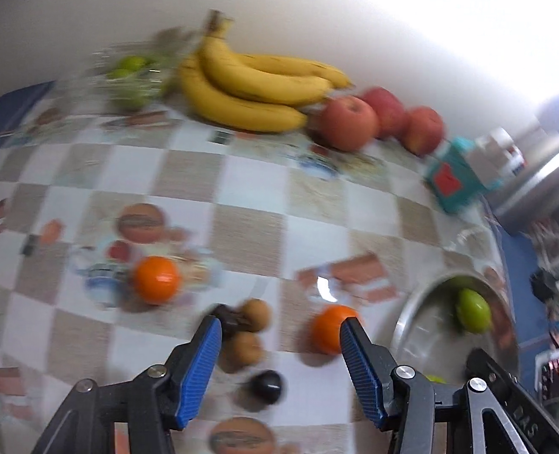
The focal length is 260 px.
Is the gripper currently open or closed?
The gripper is open.
Point (75, 295) and point (334, 236): which one is nearer to the camera?
Point (75, 295).
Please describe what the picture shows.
The picture shows a two-fingered gripper above a table with a checked covering, on which there are bananas, red and orange fruits, small dark and brown round items, and a metal bowl holding green fruit.
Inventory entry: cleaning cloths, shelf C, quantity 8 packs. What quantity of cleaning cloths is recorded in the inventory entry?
8 packs
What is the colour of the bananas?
The bananas are yellow.
